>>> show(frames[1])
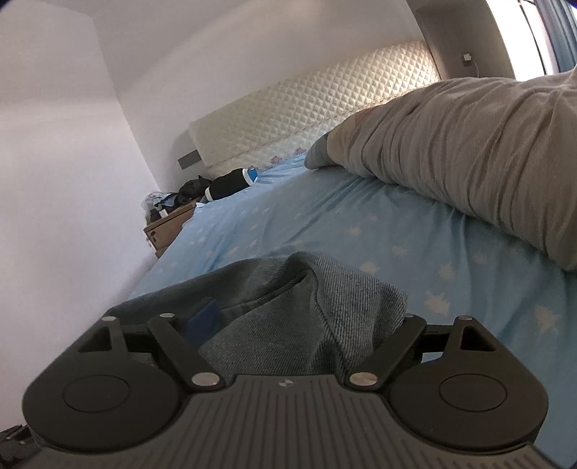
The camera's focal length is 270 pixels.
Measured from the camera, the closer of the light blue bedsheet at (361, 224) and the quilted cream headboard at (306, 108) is the light blue bedsheet.
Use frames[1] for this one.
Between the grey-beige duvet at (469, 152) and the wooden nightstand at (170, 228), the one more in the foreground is the grey-beige duvet.
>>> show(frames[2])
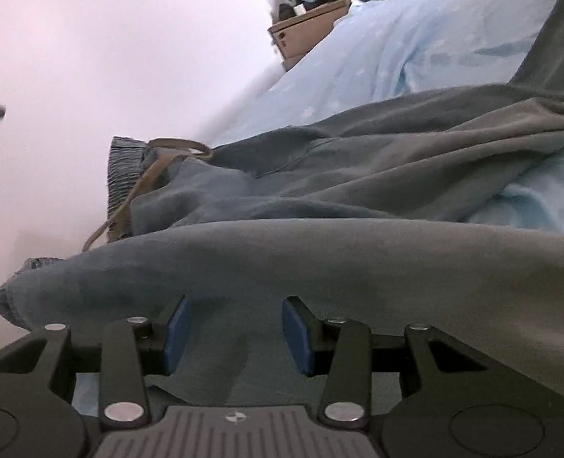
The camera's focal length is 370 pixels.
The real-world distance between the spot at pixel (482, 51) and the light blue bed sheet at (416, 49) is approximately 0.14 metres.
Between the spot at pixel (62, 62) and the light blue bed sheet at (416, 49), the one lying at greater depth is the spot at pixel (62, 62).
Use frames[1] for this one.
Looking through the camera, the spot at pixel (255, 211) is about 0.90 metres away.
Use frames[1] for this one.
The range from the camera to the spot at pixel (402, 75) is 1.37 metres.
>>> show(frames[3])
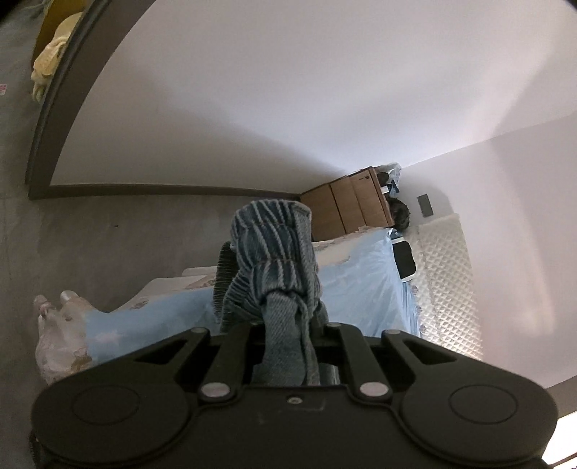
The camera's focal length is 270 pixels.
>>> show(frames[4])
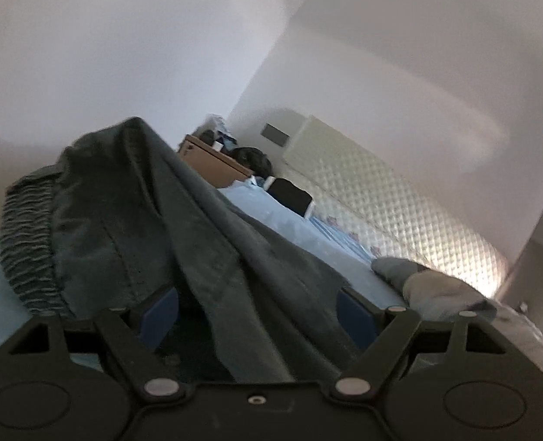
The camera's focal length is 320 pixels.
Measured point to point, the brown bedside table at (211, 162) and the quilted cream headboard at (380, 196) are 0.97 metres apart.
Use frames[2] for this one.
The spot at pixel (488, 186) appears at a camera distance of 0.24 metres.
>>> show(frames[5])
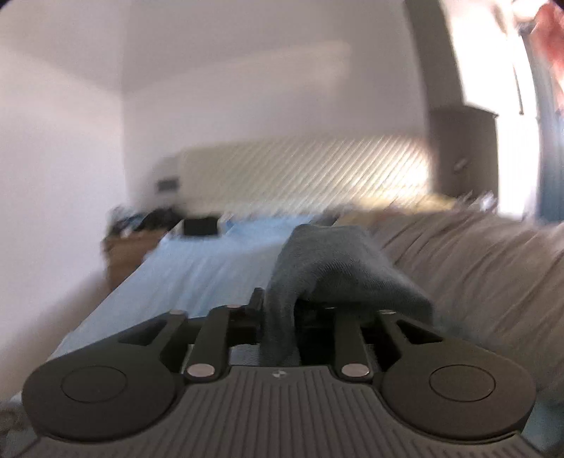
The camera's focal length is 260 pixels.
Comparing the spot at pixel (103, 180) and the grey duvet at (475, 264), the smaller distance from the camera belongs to the grey duvet at (475, 264).
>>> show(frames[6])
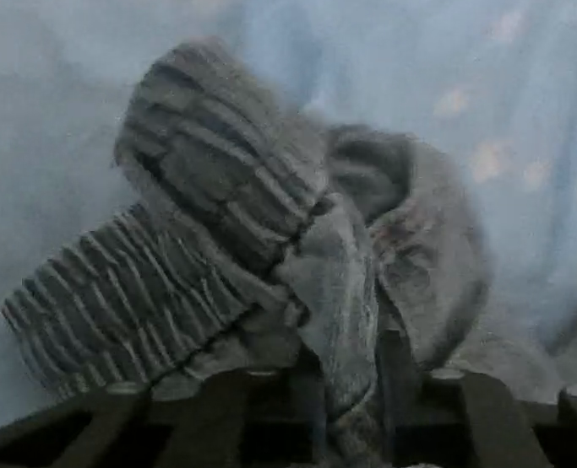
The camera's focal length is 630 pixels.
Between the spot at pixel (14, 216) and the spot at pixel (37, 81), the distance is 0.06 metres.
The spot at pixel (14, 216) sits 0.23 metres from the camera.
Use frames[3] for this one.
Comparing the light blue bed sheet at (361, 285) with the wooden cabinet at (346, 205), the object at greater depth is the wooden cabinet.
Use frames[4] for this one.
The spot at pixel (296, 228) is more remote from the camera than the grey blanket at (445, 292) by 0.31 metres.
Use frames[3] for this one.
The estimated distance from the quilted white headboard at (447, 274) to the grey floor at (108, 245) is 2.02 metres.
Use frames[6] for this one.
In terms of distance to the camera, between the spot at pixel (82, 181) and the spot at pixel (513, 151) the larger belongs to the spot at pixel (513, 151).
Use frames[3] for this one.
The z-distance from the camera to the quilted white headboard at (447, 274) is 1.75 metres.
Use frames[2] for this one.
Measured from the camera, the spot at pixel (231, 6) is 1.34 metres away.
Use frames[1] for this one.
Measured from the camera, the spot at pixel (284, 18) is 1.34 metres away.
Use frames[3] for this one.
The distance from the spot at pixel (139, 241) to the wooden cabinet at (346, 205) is 1.28 metres.
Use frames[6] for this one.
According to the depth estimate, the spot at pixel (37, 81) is 0.25 metres from the camera.
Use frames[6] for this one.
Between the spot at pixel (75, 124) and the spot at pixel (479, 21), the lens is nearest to the spot at pixel (75, 124).
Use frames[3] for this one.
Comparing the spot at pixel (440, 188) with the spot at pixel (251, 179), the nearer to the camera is the spot at pixel (251, 179).
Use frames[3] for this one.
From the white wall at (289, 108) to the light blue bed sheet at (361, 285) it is 0.61 metres.
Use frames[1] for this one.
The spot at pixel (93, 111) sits 1.29 metres from the camera.
